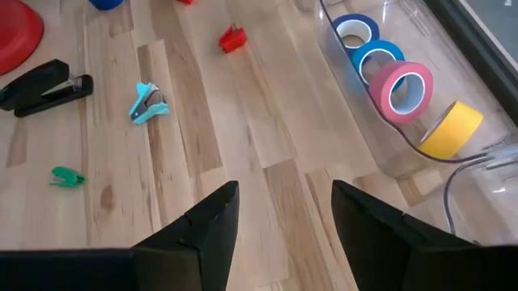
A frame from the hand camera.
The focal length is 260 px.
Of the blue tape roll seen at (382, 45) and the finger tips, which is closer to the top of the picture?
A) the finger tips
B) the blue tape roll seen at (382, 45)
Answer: B)
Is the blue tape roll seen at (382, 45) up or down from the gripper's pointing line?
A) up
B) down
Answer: A)
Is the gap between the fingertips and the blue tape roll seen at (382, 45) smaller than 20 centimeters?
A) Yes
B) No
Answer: B)
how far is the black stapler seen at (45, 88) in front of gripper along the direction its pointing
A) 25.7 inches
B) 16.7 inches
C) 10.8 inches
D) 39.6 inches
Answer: C)
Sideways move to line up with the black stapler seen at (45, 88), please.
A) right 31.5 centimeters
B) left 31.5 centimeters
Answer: B)
